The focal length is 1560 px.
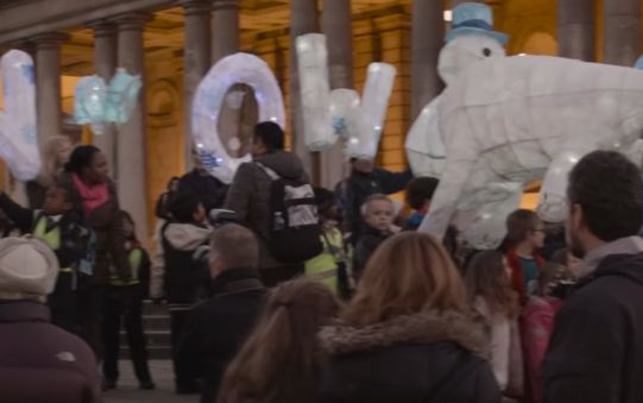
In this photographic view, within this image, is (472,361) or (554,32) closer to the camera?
(472,361)

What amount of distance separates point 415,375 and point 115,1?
34.6m

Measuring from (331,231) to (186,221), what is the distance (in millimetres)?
1769

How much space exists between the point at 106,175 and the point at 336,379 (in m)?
7.97

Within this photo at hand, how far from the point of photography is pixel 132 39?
126 feet

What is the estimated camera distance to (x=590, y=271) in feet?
16.4

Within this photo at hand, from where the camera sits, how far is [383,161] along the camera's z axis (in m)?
38.7

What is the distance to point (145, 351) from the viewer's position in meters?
14.3

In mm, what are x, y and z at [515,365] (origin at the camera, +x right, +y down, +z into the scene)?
(1210, 1025, 9749)

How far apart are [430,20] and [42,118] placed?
15.2 meters

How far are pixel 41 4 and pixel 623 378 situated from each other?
37.9 metres

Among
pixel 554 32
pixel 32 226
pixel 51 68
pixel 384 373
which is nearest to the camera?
pixel 384 373

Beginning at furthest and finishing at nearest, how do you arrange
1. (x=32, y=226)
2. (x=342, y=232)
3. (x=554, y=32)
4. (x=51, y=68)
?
(x=51, y=68), (x=554, y=32), (x=342, y=232), (x=32, y=226)

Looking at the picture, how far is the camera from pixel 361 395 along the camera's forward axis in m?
4.92

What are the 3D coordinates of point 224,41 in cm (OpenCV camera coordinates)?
(-219, -360, 3503)

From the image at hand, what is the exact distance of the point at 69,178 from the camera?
12.5 meters

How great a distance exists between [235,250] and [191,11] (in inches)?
1170

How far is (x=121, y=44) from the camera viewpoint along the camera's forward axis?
38.6 m

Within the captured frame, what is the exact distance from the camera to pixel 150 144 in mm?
48799

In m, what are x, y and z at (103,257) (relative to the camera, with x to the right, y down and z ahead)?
(-1.82, 0.47, 13.10)

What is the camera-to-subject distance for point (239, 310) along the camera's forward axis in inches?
275

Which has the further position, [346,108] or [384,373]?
[346,108]

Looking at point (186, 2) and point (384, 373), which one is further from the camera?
point (186, 2)
